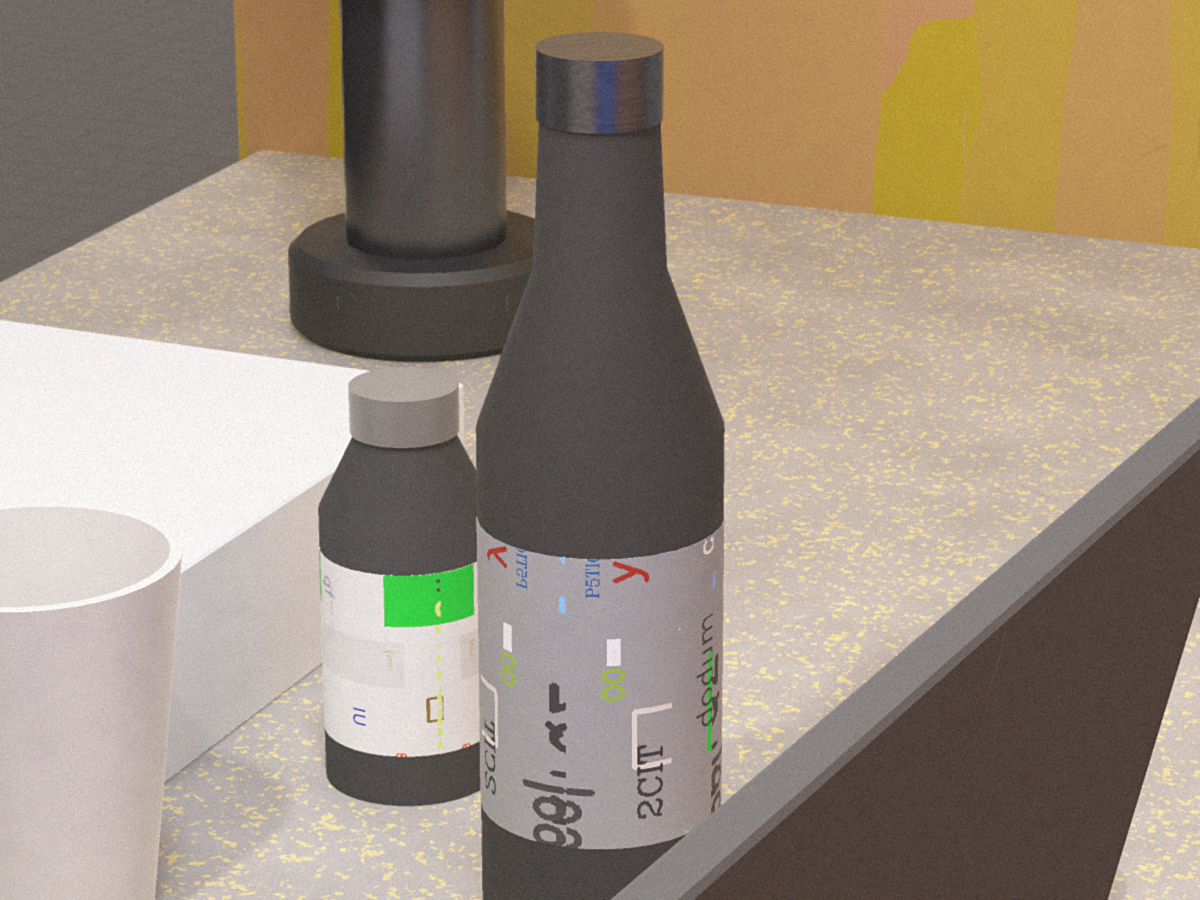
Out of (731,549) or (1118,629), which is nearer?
(1118,629)

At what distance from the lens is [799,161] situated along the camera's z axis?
1563 mm

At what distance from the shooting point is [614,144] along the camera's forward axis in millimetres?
831

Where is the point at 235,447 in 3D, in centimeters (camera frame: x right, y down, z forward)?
(-11.0, -0.1, 109.3)

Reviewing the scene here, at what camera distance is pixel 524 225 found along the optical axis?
1.414 metres

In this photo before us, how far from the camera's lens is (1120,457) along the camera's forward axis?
49.60 inches

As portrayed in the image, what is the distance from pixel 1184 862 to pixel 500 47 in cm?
52.3

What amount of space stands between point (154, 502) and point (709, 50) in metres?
0.577

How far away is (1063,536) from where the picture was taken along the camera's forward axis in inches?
22.97

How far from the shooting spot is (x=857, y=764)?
1.671 ft

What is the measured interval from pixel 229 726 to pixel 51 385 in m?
0.167

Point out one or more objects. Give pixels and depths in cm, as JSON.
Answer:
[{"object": "bottle", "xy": [597, 511], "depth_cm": 84.4}]

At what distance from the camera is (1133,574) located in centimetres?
62.0

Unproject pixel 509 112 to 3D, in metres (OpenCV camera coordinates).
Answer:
(-0.040, -0.150, 1.609)

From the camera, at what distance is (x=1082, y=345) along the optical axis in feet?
4.532

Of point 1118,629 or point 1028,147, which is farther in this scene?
point 1028,147

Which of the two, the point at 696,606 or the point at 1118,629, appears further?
the point at 696,606

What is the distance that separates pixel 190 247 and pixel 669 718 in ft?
2.258
